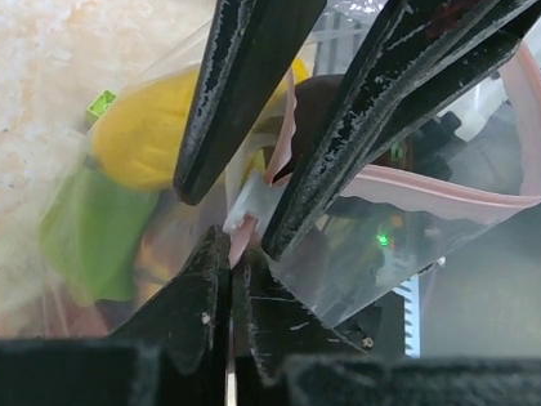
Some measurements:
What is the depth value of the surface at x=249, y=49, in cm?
10.3 centimetres
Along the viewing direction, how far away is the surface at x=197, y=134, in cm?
11.0 centimetres
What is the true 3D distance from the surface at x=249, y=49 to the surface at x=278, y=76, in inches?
1.2 inches
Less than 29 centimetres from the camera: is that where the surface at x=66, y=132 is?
no
